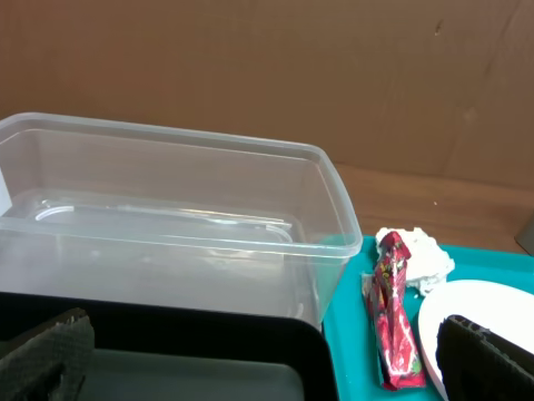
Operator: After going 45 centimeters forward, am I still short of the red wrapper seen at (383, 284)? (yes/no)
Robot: No.
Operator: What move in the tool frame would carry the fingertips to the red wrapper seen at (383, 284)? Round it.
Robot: 10 centimeters right, 13 centimeters down, 18 centimeters forward.
